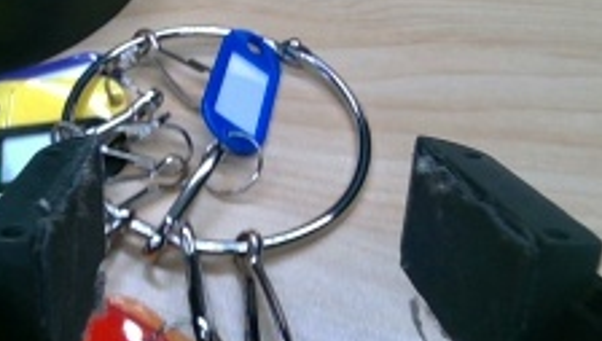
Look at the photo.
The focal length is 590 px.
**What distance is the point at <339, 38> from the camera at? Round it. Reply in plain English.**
The camera is separated from the point at <339, 38> by 20 centimetres.

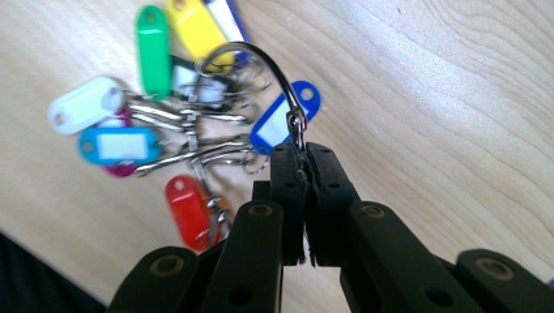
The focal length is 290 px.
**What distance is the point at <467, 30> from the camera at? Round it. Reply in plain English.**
The camera is separated from the point at <467, 30> by 15 centimetres.

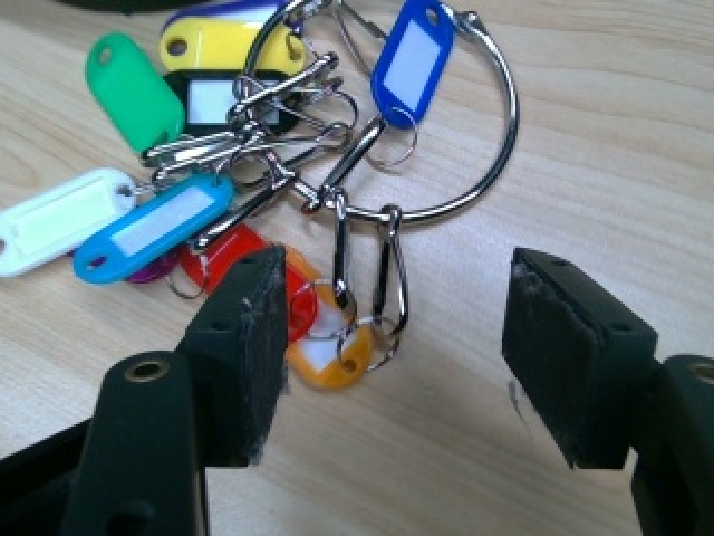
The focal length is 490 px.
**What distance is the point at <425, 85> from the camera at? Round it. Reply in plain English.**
The camera is separated from the point at <425, 85> by 15 centimetres.

